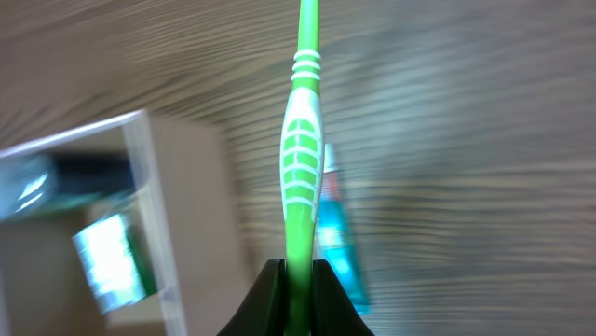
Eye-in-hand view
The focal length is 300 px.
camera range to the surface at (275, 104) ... 272 millimetres
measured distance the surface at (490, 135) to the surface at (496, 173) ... 28 millimetres
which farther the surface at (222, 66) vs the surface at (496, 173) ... the surface at (222, 66)
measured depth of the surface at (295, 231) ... 85 millimetres
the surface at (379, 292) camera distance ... 251 millimetres
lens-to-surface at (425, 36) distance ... 234 millimetres
